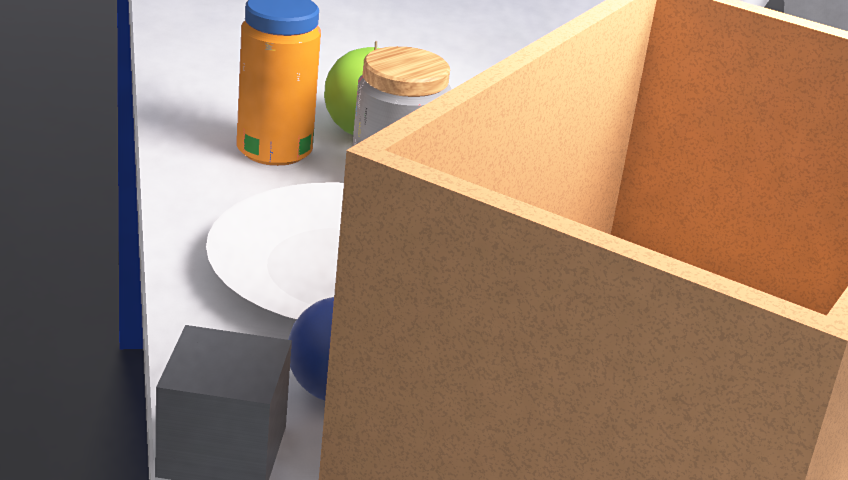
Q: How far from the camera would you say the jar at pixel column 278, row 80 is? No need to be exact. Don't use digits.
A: one hundred eleven centimetres
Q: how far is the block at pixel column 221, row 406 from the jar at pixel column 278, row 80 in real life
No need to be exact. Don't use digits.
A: forty centimetres
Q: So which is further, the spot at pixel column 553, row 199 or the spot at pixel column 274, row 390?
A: the spot at pixel column 553, row 199
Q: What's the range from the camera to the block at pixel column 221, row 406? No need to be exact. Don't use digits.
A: seventy-eight centimetres
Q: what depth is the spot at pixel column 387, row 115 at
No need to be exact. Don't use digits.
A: one hundred nine centimetres
